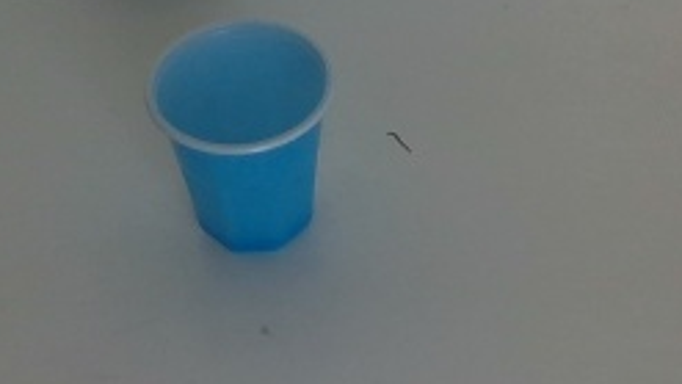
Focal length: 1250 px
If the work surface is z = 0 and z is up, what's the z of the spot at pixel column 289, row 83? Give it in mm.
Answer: About 63 millimetres.
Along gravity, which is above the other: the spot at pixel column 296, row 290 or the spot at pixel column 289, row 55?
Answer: The spot at pixel column 289, row 55.
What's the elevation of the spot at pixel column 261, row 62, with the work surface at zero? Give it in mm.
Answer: About 67 millimetres.
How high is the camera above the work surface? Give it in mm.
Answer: About 404 millimetres.
